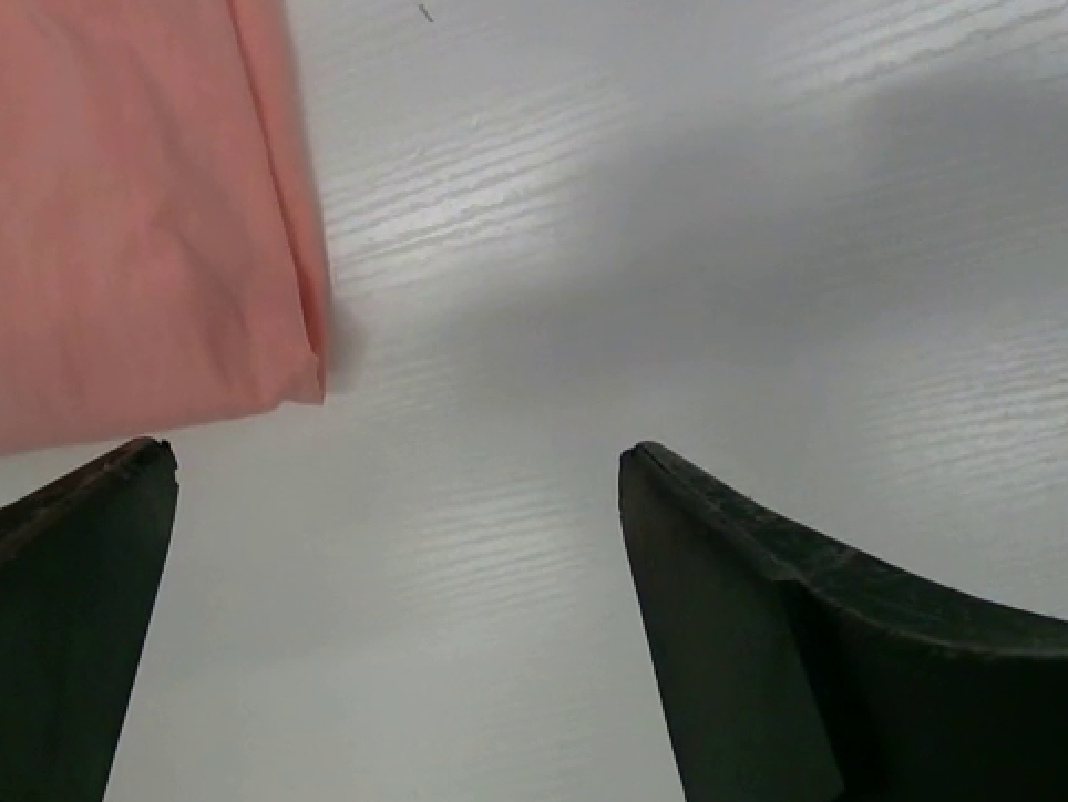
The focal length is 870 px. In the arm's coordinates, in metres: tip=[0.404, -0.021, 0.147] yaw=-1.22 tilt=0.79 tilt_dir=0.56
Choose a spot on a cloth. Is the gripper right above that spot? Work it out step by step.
Cloth: at (12, 209)
Spot straight below the gripper: (490, 357)
Gap right in the image ≈ -0.138 m
Gap up in the image ≈ 0.047 m
Image right, in the arm's axes = (cos(yaw), sin(yaw)) = (cos(-1.22), sin(-1.22)) = (0.344, -0.939)
Image up, in the arm's axes = (-sin(yaw), cos(yaw)) = (0.939, 0.344)
Move = gap right × image right + gap up × image up = -0.138 × (0.344, -0.939) + 0.047 × (0.939, 0.344) = (-0.003, 0.146) m
Goal = tip + move = (0.404, -0.021) + (-0.003, 0.146) = (0.401, 0.125) m
Length of the move = √((-0.003)² + 0.146²) = 0.146 m
Lined up (within 0.02 m)? 0.146 ≥ 0.02, so no
